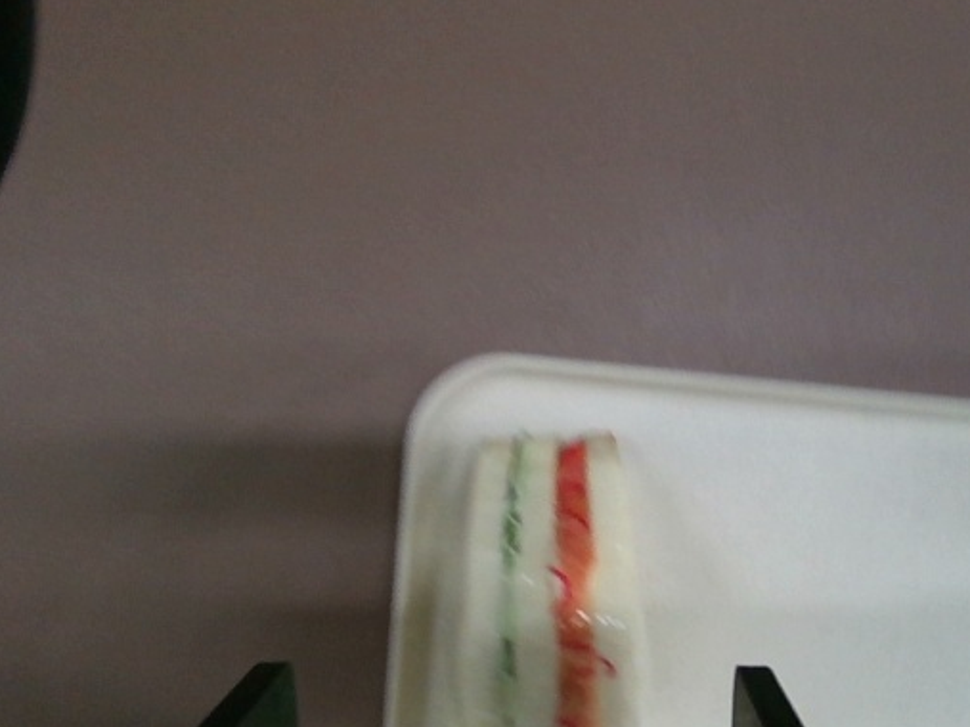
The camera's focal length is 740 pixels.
how much further does the gripper need to advance to be level with the sandwich @ <540, 659>
[inches]
1.5

The sandwich @ <540, 659> sideways from the fingers: how far (inches)?
right 0.1

